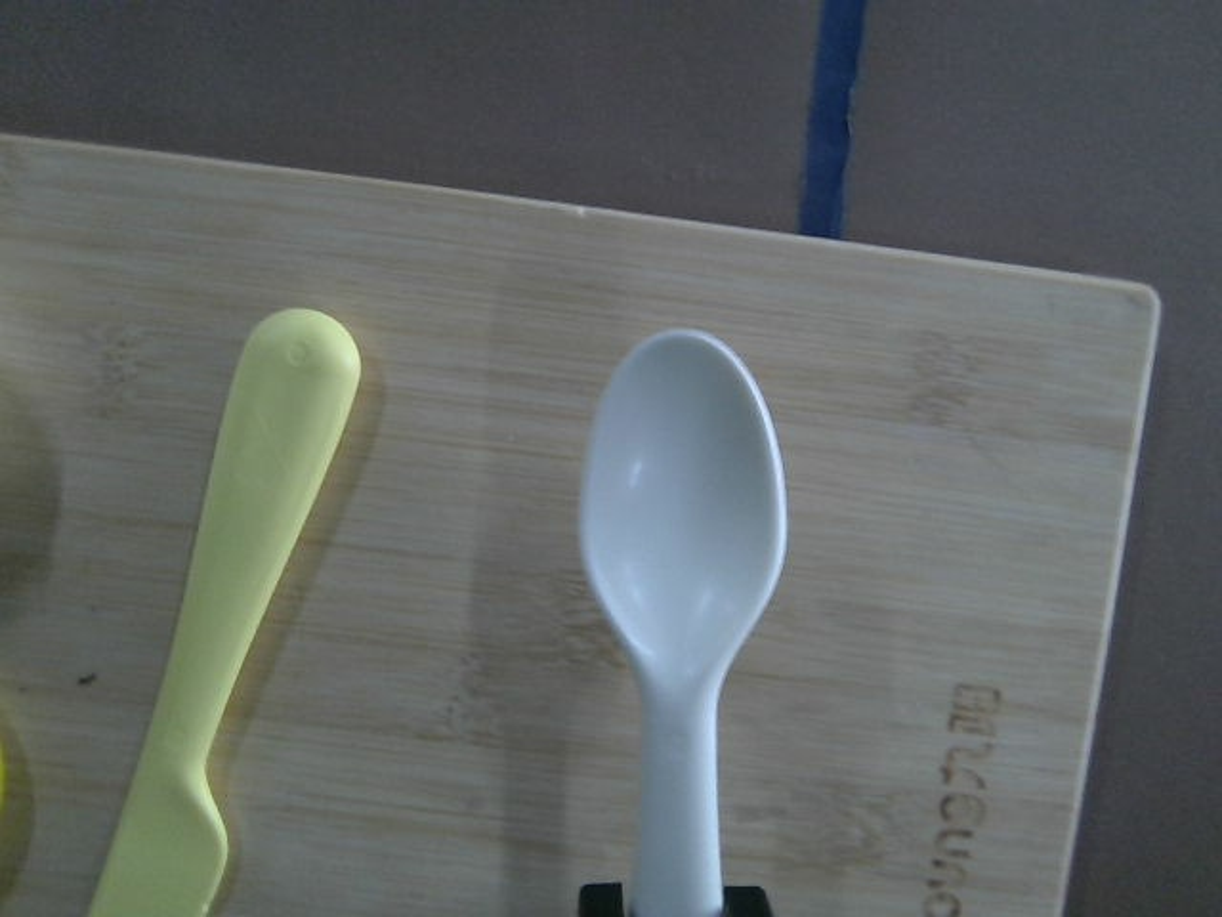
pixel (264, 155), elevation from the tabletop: 0 inches
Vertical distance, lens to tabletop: 7 inches
